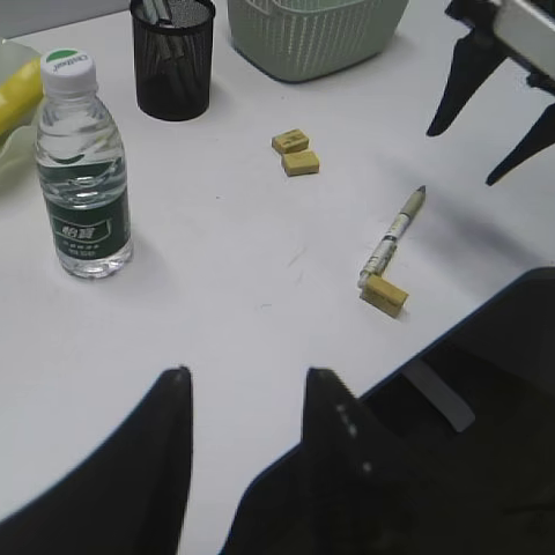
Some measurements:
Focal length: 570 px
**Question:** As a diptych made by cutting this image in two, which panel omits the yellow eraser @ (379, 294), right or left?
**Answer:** left

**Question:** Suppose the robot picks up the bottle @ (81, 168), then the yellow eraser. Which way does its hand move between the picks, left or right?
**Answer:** right

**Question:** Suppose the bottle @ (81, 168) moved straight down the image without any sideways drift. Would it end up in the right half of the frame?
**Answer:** no

